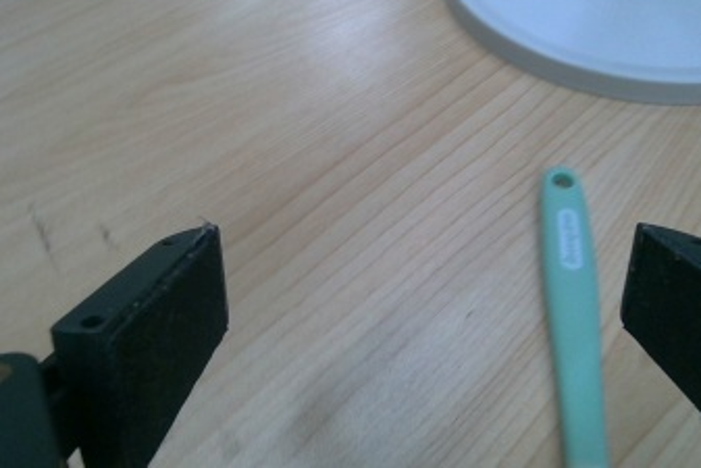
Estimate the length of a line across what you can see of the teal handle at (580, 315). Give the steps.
Physical size ≈ 1.5 cm
Edge pixels: (550, 319), (598, 314)
Size in the image = √((598 - 550)² + (319 - 314)²) = 48 px
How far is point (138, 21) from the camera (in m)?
0.26
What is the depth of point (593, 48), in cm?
20.7
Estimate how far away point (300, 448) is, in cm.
13.5
